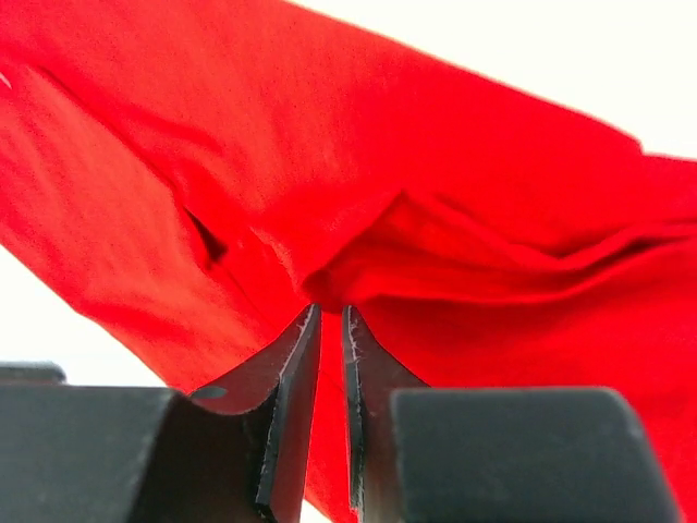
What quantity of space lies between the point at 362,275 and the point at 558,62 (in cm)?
10.8

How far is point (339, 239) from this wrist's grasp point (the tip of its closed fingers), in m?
0.047

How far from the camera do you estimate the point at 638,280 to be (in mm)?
154

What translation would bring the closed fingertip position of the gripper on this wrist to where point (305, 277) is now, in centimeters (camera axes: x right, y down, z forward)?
(-1.3, -1.2, 4.1)

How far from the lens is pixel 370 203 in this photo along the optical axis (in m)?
0.183

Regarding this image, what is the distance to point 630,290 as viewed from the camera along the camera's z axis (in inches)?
6.14

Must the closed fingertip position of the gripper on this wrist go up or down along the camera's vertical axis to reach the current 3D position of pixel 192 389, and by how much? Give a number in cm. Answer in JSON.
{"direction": "down", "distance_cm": 5.3}

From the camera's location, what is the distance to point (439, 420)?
0.110 ft

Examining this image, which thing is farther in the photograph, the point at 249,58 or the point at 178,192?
the point at 178,192

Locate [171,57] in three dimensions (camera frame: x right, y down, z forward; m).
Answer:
(-0.088, -0.104, 0.208)

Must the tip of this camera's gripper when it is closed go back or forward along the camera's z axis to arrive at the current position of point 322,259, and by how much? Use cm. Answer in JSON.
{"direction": "forward", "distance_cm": 3.9}

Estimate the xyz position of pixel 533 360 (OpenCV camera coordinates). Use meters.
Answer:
(0.075, 0.037, 0.173)

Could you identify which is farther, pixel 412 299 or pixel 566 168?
pixel 412 299

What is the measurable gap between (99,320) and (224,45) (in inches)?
6.84

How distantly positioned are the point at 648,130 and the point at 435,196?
0.246ft

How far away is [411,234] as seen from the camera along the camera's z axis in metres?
0.179

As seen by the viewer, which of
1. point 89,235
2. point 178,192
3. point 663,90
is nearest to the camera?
point 663,90

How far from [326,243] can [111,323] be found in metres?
0.152

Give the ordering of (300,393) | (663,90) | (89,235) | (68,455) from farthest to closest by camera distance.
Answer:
(89,235) > (663,90) > (300,393) > (68,455)

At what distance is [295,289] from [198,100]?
0.343ft

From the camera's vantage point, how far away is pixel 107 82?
0.739 feet

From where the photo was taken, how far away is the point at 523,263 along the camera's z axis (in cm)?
16.2

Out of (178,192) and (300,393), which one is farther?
(178,192)

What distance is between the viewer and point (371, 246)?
183 millimetres

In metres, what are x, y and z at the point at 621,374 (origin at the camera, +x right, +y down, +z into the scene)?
(0.104, 0.041, 0.162)

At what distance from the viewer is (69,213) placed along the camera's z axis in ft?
0.826

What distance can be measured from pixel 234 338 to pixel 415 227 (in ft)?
0.371
